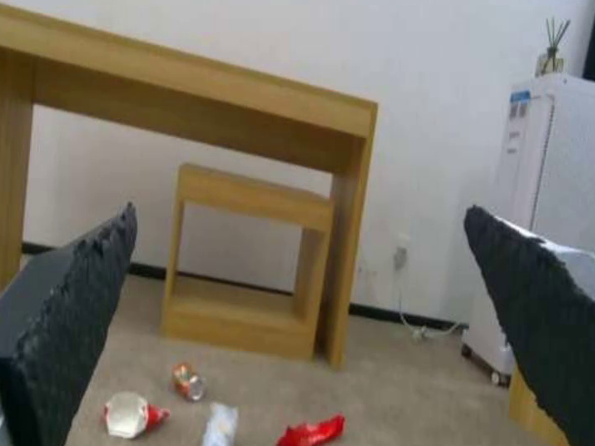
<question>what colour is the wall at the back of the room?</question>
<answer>The back wall is white.</answer>
<question>What depth does the camera see the white cabinet located at column 569, row 200 at (metres)? Number only.</question>
<answer>1.71</answer>
<question>Taking depth into account, what's the distance between the spot located at column 130, row 415 and the white cabinet located at column 569, row 200 (metres)? Number only.</question>
<answer>1.74</answer>
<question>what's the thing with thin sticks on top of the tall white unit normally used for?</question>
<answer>It looks like a reed diffuser, which is used to scent a room.</answer>
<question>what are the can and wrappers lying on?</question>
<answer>They're lying on a beige-grey floor.</answer>
